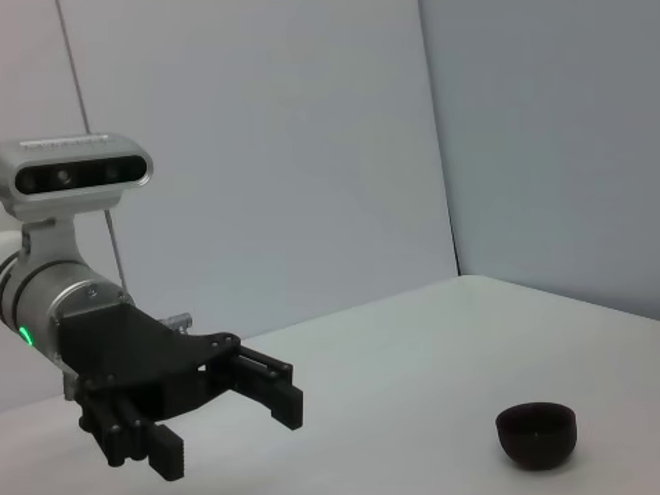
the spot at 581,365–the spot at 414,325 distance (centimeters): 22
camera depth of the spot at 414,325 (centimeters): 88
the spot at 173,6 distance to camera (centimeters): 86
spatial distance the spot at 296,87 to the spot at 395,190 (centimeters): 17
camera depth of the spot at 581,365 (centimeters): 70
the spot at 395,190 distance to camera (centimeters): 100
